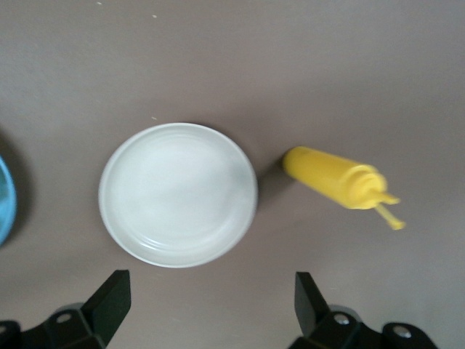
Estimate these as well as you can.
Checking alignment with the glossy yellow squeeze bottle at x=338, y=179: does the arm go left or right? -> right
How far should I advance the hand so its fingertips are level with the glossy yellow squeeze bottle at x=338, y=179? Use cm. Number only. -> 13.2
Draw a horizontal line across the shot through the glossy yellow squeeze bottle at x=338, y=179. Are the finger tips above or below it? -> below
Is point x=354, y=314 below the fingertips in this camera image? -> yes
